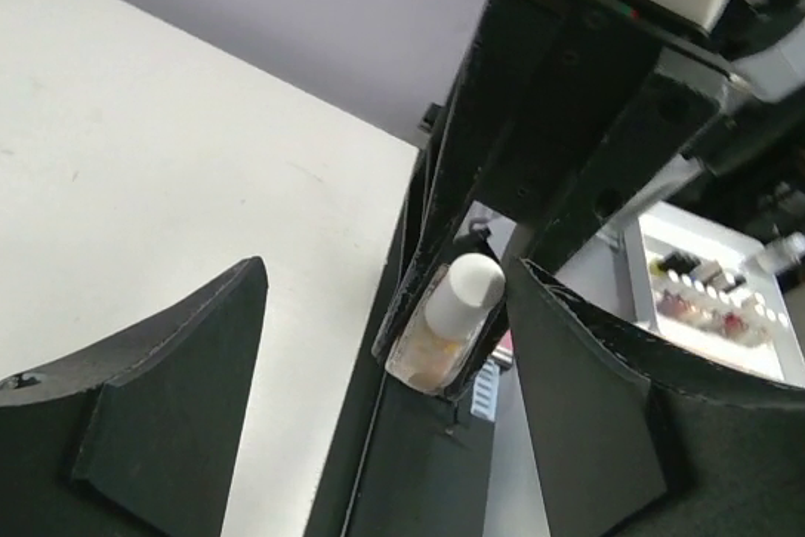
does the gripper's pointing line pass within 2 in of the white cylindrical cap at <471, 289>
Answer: Yes.
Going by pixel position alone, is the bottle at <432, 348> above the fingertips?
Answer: No.
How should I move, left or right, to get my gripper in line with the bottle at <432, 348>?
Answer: I'd say right.
